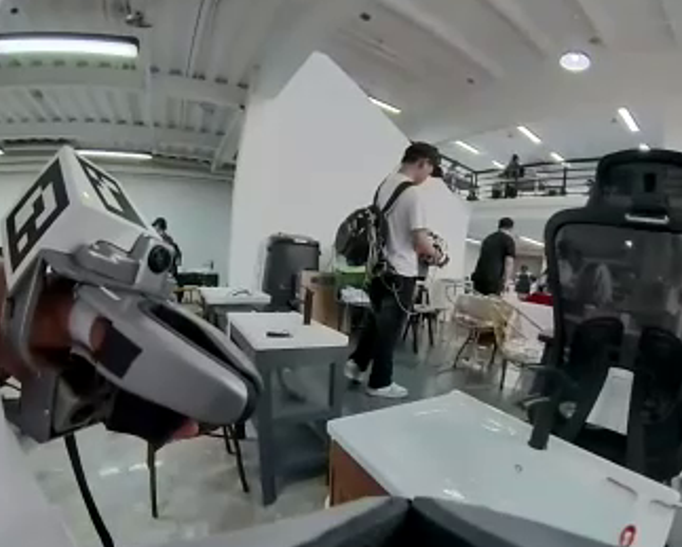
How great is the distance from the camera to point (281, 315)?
6.210 feet

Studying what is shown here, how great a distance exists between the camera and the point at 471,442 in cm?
56.4

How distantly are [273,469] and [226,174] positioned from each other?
5.262 meters

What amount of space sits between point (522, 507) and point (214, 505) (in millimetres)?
1458

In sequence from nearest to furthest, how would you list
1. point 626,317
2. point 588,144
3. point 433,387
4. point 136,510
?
point 626,317 < point 136,510 < point 433,387 < point 588,144

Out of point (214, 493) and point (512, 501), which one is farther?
point (214, 493)

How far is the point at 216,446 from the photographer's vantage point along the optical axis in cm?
174.6

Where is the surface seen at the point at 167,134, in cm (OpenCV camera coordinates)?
(-260.7, -212.3, 467.1)

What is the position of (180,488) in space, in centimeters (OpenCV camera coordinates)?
(-86.4, 102.2, 134.9)

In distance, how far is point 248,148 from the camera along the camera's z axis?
10.795 feet

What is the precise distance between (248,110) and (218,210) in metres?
2.478

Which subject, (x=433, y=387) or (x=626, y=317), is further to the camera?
(x=433, y=387)

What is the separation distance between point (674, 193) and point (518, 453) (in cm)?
67.4

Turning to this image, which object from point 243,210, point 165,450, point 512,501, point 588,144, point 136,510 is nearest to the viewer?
point 512,501

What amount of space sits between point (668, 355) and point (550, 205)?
21.097 feet

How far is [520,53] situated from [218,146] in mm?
5156

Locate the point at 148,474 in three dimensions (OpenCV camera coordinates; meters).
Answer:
(-1.093, 1.004, 1.440)

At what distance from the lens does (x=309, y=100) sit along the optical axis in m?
3.770

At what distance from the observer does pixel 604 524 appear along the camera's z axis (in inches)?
11.00

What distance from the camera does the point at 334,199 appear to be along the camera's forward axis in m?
4.067

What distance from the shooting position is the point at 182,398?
13.9cm

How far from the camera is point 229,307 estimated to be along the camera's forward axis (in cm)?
247.0

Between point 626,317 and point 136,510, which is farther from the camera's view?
point 136,510
